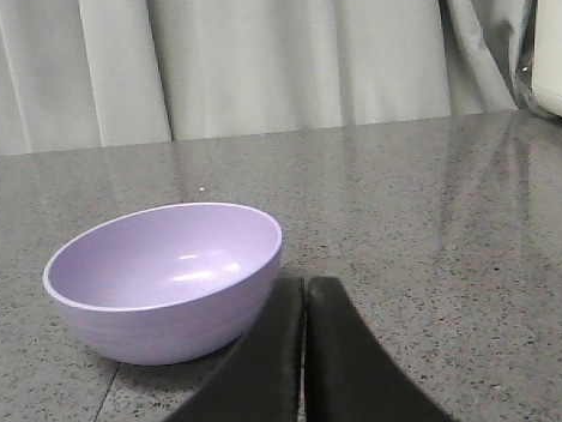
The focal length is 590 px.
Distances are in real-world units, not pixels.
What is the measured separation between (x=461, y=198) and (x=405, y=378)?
1.529 ft

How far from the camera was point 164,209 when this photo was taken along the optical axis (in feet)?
1.335

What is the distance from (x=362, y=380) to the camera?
8.2 centimetres

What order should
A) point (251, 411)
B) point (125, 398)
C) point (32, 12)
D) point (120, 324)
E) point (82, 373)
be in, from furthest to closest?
1. point (32, 12)
2. point (82, 373)
3. point (125, 398)
4. point (120, 324)
5. point (251, 411)

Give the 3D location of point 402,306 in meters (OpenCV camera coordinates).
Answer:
(0.076, 0.060, 0.375)

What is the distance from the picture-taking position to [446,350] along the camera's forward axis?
330 millimetres

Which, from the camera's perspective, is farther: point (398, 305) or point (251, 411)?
point (398, 305)

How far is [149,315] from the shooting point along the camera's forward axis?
29.1 cm

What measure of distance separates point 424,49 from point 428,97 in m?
0.064

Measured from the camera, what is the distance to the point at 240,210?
0.393 m

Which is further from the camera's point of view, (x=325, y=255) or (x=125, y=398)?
(x=325, y=255)

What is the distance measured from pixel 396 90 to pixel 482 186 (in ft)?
0.931

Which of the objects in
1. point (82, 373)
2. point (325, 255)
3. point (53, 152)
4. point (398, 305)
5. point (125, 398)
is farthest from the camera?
point (53, 152)

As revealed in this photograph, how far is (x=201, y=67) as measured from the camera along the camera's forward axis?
791 millimetres

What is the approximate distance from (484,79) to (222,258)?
0.532 meters

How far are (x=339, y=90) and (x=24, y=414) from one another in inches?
22.86

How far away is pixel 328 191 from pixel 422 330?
0.801ft

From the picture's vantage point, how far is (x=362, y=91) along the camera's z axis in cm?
80.1

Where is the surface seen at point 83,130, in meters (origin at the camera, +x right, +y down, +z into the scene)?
(-0.266, -0.109, 0.815)

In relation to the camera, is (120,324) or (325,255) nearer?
(120,324)

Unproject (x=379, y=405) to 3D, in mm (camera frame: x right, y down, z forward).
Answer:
(12, 24, 76)

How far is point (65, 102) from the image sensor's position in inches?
31.49

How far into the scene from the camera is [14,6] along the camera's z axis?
0.744 metres
